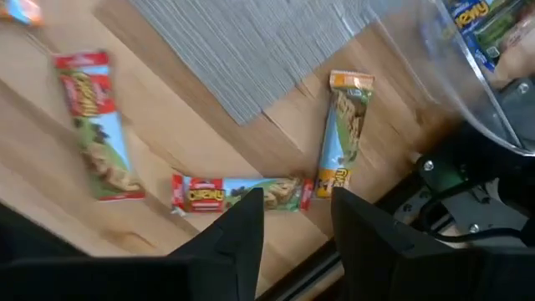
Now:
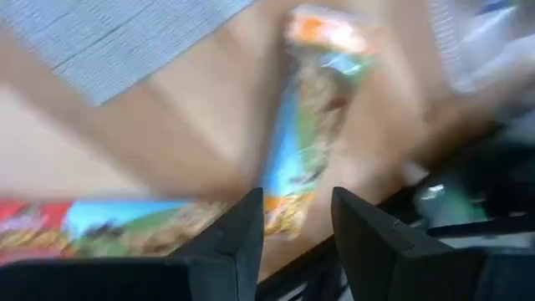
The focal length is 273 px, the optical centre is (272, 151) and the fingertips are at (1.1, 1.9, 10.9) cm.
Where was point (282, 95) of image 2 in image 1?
[329, 113]
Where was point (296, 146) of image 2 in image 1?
[337, 140]
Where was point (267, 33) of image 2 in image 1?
[320, 83]
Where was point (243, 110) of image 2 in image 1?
[309, 123]
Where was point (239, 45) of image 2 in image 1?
[306, 90]
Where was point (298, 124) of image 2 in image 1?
[338, 127]
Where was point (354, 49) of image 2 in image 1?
[362, 87]
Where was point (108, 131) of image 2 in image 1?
[245, 137]
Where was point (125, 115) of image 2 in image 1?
[253, 129]
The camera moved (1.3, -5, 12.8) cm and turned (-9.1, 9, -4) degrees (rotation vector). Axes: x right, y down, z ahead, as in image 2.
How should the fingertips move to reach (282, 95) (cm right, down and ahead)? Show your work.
Match in image 1: (329, 113)
Lens distortion: small
Without the rotation = (329, 113) rotated by (9.1, -9, 4) degrees = (291, 71)
Parallax in y = 71 - 95 = -24 px
Pixels from centre = 71 - 151 = -80 px
Depth = (focal length × move down - pixels from centre × move ahead) / parallax = (273 × (-5) - (-80) × 12.8) / (-24) = (-1365 - (-1024)) / (-24) = -341 / (-24) = 14.2 cm
Right of the camera = (x - centre x) × depth / focal length = (282 - 272) × 14.2 / 273 = 0.5 cm
Down from the camera = (y - centre y) × depth / focal length = (95 - 151) × 14.2 / 273 = -2.9 cm
From the fingertips = (right, down, depth) - fingertips = (0.5, -2.9, 14.2) - (1.1, 1.9, 10.9) = (-0.6, -4.8, 3.3) cm
Would closing now pinch that exact spot? no
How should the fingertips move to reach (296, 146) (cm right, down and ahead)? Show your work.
Match in image 1: (337, 140)
Lens distortion: small
Without the rotation = (337, 140) rotated by (9.1, -9, 4) degrees = (296, 100)
Parallax in y = 100 - 146 = -46 px
Pixels from centre = 100 - 151 = -51 px
Depth = (focal length × move down - pixels from centre × move ahead) / parallax = (273 × (-5) - (-51) × 12.8) / (-46) = (-1365 - (-652.8)) / (-46) = -712.2 / (-46) = 15.5 cm
Right of the camera = (x - centre x) × depth / focal length = (296 - 272) × 15.5 / 273 = 1.4 cm
Down from the camera = (y - centre y) × depth / focal length = (146 - 151) × 15.5 / 273 = -0.3 cm
From the fingertips = (right, down, depth) - fingertips = (1.4, -0.3, 15.5) - (1.1, 1.9, 10.9) = (0.3, -2.2, 4.6) cm
Would closing now pinch that exact spot? no
